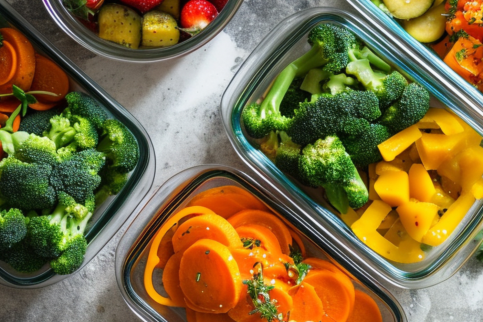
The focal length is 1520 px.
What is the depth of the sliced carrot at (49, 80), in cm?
106.5
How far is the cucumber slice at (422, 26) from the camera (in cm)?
109.1
